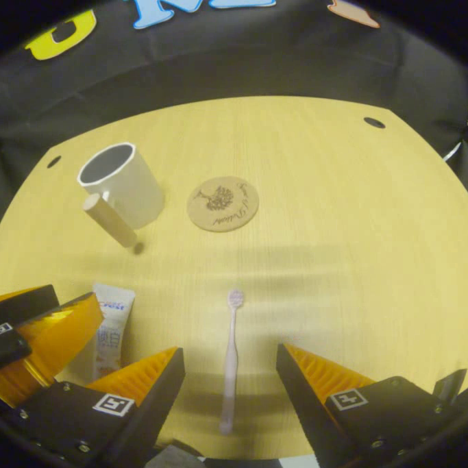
If air were blown at the cup from the photo's middle outward, which way would the cup be pushed, left or right? -> left
Laying a cloth over one half of the frame, right or left, which half leaves the cup covered? -> left
